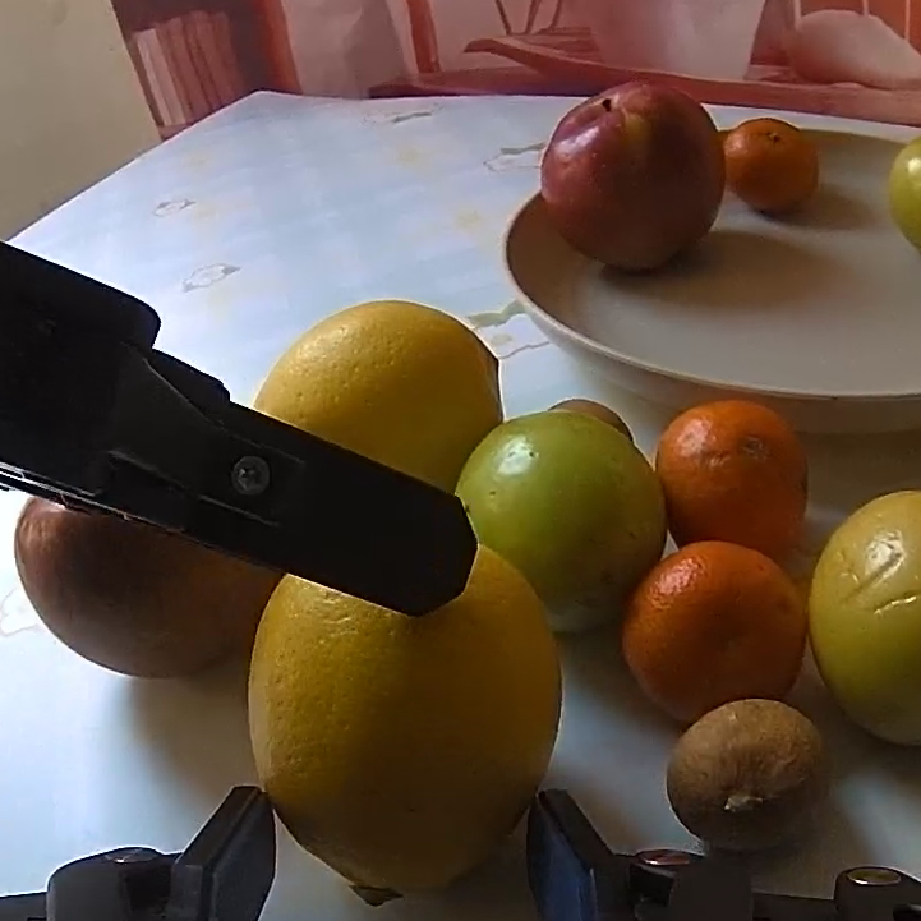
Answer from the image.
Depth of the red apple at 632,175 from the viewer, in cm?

It's about 27.7 centimetres away.

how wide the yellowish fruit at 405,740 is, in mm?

It measures about 44 millimetres.

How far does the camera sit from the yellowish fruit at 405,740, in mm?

I'd estimate 125 millimetres.

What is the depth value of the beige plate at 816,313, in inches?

Approximately 10.8 inches.

